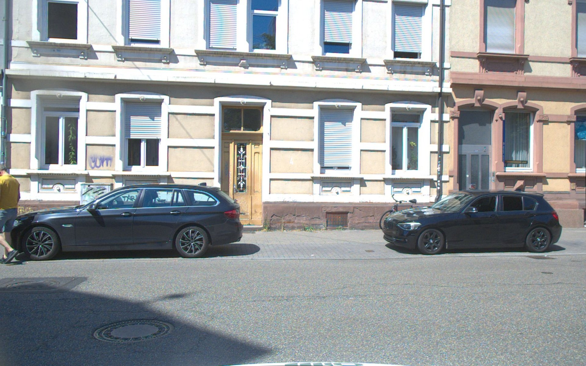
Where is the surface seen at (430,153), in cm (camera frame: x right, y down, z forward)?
(435, -84, 1616)

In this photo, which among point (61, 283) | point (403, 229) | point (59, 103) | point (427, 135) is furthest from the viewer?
point (427, 135)

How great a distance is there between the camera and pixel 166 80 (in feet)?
48.4

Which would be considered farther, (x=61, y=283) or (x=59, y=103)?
(x=59, y=103)

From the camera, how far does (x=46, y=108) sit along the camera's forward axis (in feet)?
48.1

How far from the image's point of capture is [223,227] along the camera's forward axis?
10422 millimetres

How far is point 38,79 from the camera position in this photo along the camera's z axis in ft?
46.8

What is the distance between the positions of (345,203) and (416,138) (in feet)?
11.3

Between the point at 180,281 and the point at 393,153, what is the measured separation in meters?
10.4

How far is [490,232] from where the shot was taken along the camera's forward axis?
11449 mm

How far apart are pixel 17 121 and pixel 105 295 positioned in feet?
32.7

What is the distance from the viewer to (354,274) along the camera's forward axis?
27.8 feet

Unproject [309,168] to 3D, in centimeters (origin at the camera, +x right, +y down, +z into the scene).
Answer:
(35, -35, 1557)

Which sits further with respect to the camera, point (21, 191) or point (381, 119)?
point (381, 119)

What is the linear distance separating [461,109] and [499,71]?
1752 millimetres

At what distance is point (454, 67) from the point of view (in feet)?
53.4

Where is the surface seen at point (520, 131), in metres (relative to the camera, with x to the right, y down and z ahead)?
(7.83, -1.62, 17.32)

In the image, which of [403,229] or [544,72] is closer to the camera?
[403,229]

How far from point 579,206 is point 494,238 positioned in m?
7.25

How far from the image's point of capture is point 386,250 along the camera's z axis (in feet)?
38.4

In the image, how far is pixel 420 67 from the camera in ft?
52.8

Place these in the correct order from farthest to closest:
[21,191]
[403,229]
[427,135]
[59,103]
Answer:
1. [427,135]
2. [59,103]
3. [403,229]
4. [21,191]

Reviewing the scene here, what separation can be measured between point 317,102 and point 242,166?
310cm
